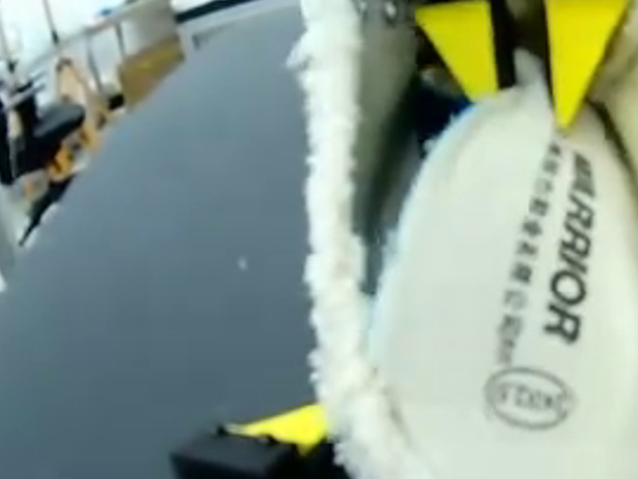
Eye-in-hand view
| pixel x=179, y=257 depth value | 22.5 centimetres |
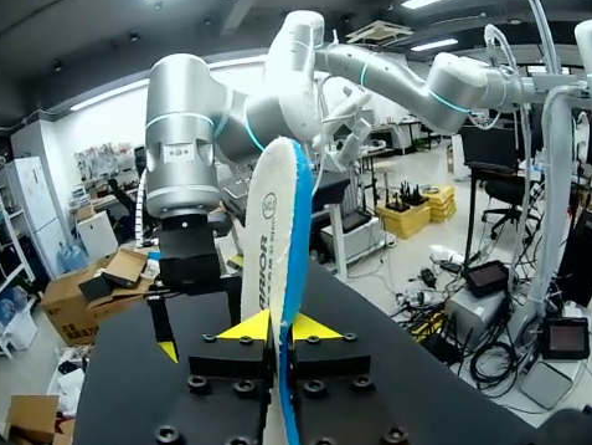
| the insole at pixel x=276, y=300 depth value | 10.6 centimetres |
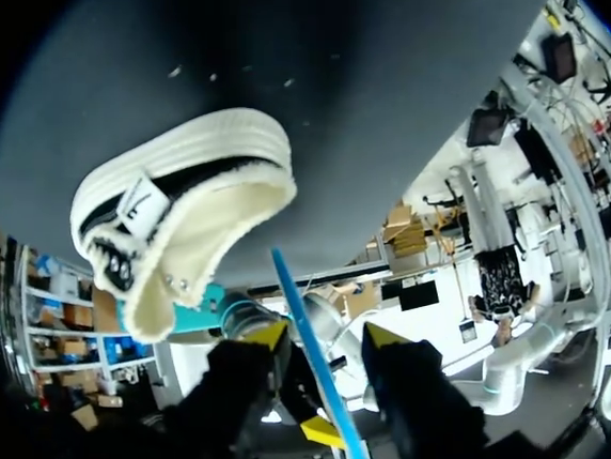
| pixel x=482, y=92 depth value | 10.9 centimetres |
